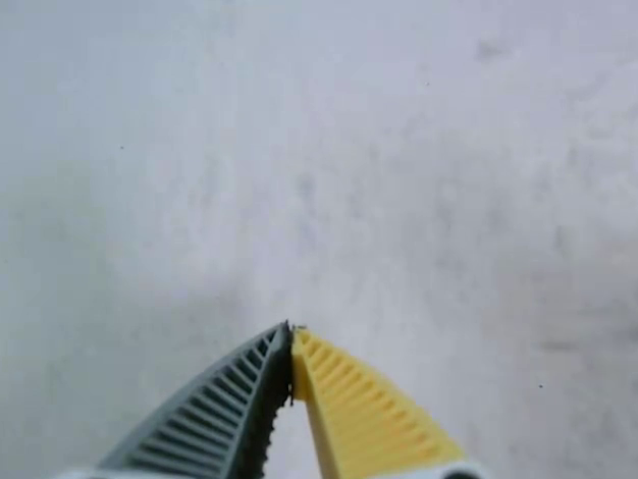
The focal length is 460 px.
(1) Distance between the point at column 31, row 147 and the point at column 109, row 386 please
A) 11.6 cm
B) 24.4 cm
C) 35.3 cm
D) 16.8 cm
Solution: A
(2) Please compare the point at column 404, row 32 and the point at column 57, row 377 and say which is nearer to the camera.
A) the point at column 404, row 32
B) the point at column 57, row 377
Solution: B
(3) How far back from the lens is the point at column 289, row 151?
A) 43.4 cm
B) 63.7 cm
C) 29.6 cm
D) 20.2 cm
Solution: D
(4) Depth ordering question: the point at column 109, row 386 in front of the point at column 251, row 72 relative to the camera?
A) No
B) Yes
Solution: B
(5) How long would a straight line from the point at column 404, row 32 to the point at column 251, row 72 be?
A) 7.5 cm
B) 14.0 cm
Solution: A
(6) Depth-wise, which is further back, the point at column 543, row 406 or the point at column 31, row 147?
A) the point at column 543, row 406
B) the point at column 31, row 147
Solution: B
